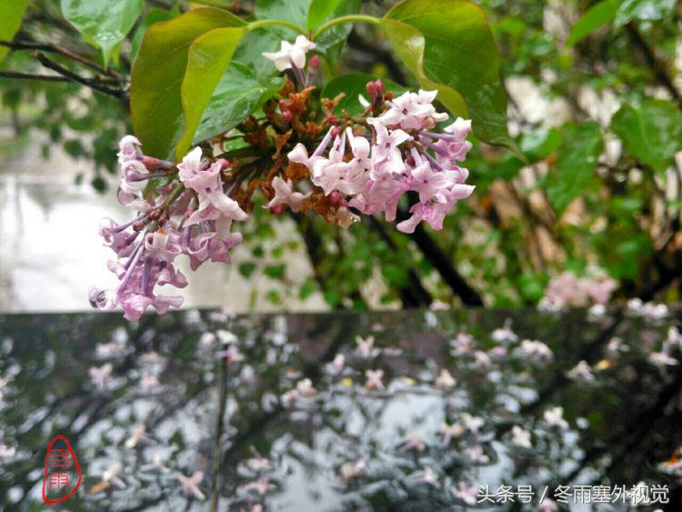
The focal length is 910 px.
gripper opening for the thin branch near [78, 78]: 0.3 centimetres
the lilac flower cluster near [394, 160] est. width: 5.4 centimetres
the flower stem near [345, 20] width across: 0.2 centimetres
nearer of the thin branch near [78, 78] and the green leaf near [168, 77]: The green leaf
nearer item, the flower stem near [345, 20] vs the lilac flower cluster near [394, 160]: The lilac flower cluster
